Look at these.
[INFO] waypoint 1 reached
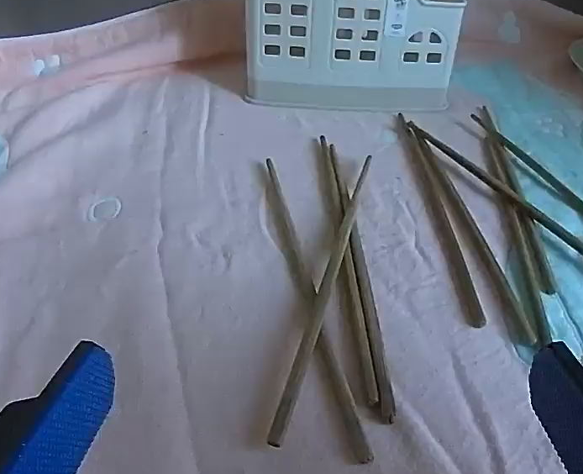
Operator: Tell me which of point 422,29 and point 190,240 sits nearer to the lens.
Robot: point 190,240
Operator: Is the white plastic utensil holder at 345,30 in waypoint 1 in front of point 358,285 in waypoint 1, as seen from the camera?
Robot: no
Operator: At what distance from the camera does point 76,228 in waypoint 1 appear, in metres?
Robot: about 0.335 meters
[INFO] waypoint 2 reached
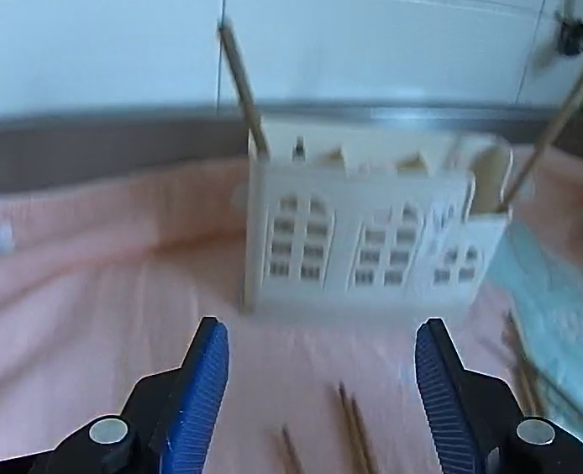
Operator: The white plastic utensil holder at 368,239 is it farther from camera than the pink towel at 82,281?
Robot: no
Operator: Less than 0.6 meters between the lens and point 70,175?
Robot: yes
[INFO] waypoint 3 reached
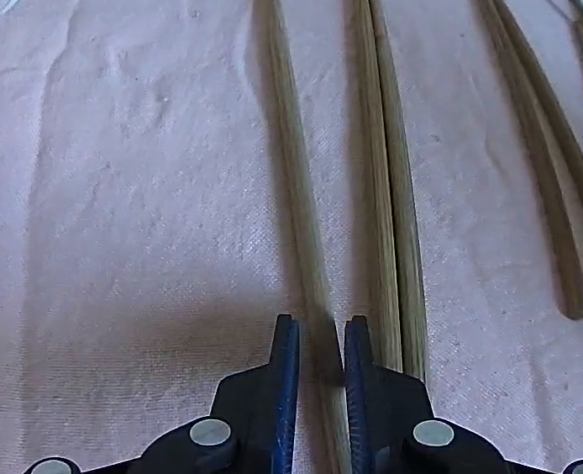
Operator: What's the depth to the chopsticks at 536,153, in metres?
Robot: about 0.188 meters
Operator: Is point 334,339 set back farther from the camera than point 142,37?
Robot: no
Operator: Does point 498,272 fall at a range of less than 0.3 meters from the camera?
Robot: yes
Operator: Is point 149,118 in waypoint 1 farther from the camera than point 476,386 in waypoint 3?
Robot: yes
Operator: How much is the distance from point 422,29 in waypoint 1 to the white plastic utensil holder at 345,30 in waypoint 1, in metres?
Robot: about 0.067 meters
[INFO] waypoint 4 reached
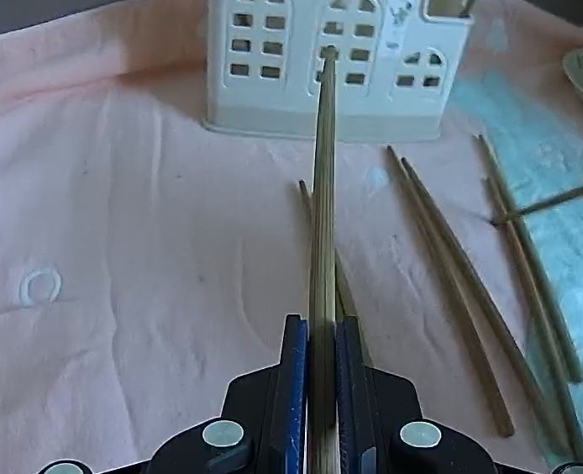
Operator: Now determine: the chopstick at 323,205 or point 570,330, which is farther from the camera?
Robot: point 570,330
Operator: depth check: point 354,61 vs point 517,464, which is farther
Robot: point 354,61
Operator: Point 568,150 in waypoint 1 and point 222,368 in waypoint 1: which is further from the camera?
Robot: point 568,150 in waypoint 1
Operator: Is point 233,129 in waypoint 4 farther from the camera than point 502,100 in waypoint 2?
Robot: no
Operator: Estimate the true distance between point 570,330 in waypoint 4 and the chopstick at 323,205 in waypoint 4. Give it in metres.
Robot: about 0.207 meters
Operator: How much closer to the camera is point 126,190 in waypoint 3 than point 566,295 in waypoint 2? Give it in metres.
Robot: 0.307 meters
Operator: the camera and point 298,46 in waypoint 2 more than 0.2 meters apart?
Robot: yes
